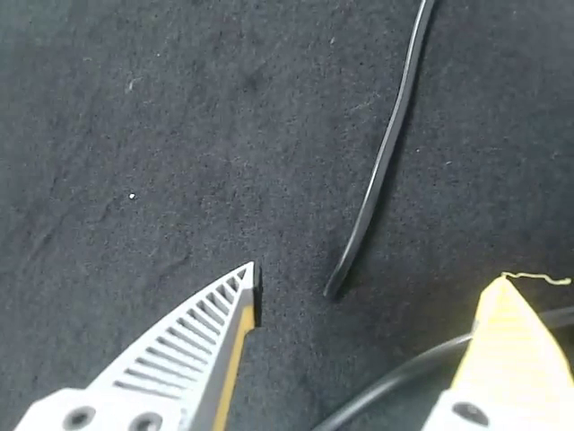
Which lies at a shorter distance from the camera: the spot at (152,94) or the spot at (265,365)?
Answer:
the spot at (265,365)
Estimate the distance from the camera to the spot at (133,144).
Answer:
about 18.0 cm
Depth of the spot at (400,316) from the viewer?
Answer:
about 13.7 cm
How far does the camera sit from the spot at (340,398)?
Answer:
about 13.9 cm
How far back from the lens is the spot at (433,180)?
Answer:
about 14.1 cm
Work out how far the spot at (378,410) is from the camera's viewpoint.
Answer:
about 13.5 cm
